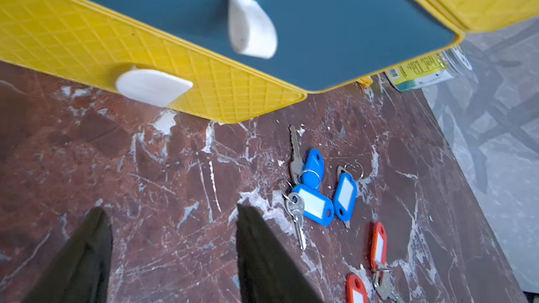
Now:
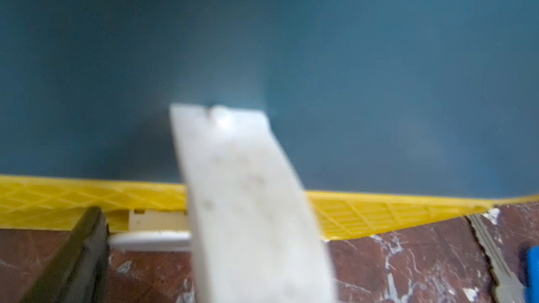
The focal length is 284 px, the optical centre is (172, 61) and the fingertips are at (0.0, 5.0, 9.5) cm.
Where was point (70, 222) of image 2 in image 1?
[81, 68]
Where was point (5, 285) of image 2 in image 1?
[19, 104]
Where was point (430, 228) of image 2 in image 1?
[272, 130]
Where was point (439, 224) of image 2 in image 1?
[278, 123]
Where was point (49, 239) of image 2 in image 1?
[51, 82]
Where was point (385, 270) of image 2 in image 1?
[246, 145]
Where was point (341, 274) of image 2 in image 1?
[224, 141]
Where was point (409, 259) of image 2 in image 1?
[258, 142]
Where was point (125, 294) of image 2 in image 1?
[103, 125]
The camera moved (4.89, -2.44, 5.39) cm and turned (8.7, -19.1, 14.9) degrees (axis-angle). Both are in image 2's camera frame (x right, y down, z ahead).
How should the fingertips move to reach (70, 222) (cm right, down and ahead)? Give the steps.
Same point in image 1: (81, 68)
Lens distortion: small
Corrected for the turn = (81, 68) rotated by (-8.7, 19.1, -14.9) degrees = (187, 121)
Shift in x = 187 - 70 = 117 px
Pixels from centre = 187 - 172 = 15 px
Depth = (focal length * move right - pixels from centre * move ahead) / shift = (284 * 4.89 - 15 * 5.39) / 117 = (1388.76 - 80.85) / 117 = 1307.91 / 117 = 11.2 cm
Right of the camera ≈ -4.0 cm
Down from the camera ≈ 6.0 cm
From the fingertips = (right, down, depth) - fingertips = (-4.0, 6.0, 11.2) - (0.0, 5.0, 9.5) = (-4.0, 1.0, 1.7) cm
If I closed now, would that point be between the fingertips? maybe
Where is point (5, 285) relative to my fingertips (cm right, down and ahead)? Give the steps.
Same point in image 1: (19, 104)
Lens distortion: small
Corrected for the turn = (19, 104) rotated by (-8.7, 19.1, -14.9) degrees = (141, 167)
Shift in x = 141 - 5 = 136 px
Pixels from centre = 141 - 172 = -31 px
Depth = (focal length * move right - pixels from centre * move ahead) / shift = (284 * 4.89 - (-31) * 5.39) / 136 = (1388.76 - (-167.09)) / 136 = 1555.85 / 136 = 11.4 cm
Right of the camera ≈ -6.7 cm
Down from the camera ≈ 8.5 cm
From the fingertips = (right, down, depth) - fingertips = (-6.7, 8.5, 11.4) - (0.0, 5.0, 9.5) = (-6.7, 3.5, 1.9) cm
If I closed now, would that point be between the fingertips? no
